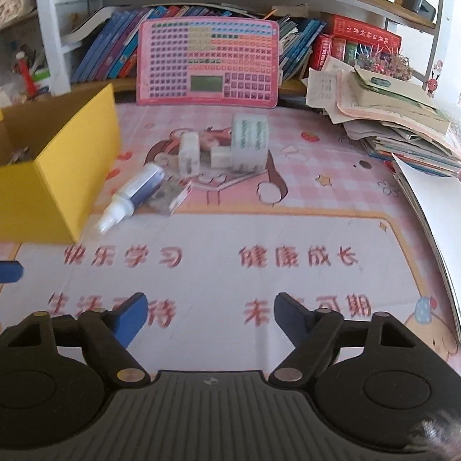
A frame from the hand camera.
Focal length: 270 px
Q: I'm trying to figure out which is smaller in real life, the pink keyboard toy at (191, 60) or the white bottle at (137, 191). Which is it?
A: the white bottle
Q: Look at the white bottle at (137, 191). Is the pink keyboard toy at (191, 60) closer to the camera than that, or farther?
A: farther
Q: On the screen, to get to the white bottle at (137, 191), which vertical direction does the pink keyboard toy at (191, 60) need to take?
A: down
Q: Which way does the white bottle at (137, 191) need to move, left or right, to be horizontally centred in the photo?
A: right
